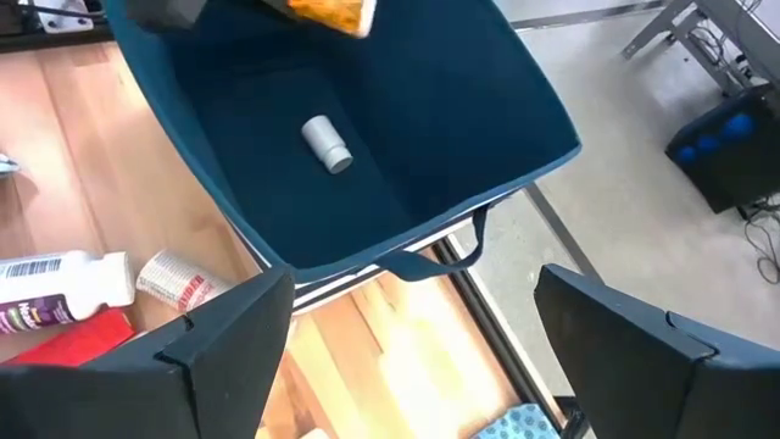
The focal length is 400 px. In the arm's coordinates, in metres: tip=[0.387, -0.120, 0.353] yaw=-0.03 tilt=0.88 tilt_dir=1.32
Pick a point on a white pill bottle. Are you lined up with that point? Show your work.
White pill bottle: at (57, 285)
Going straight down, the gripper lands at: (310, 395)
Gap right in the picture ≈ -0.240 m
Gap up in the picture ≈ 0.080 m
Picture right, in the arm's axes = (cos(yaw), sin(yaw)) = (cos(-0.03), sin(-0.03)) = (1.000, -0.030)
Picture up, in the arm's axes = (-sin(yaw), cos(yaw)) = (0.030, 1.000)
Move = gap right × picture right + gap up × picture up = -0.240 × (1.000, -0.030) + 0.080 × (0.030, 1.000) = (-0.238, 0.087) m
Target = tip + move = (0.387, -0.120) + (-0.238, 0.087) = (0.149, -0.033) m
Distance to move = √((-0.238)² + 0.087²) = 0.253 m
Lined up (within 0.02 m)? 0.253 ≥ 0.02, so no
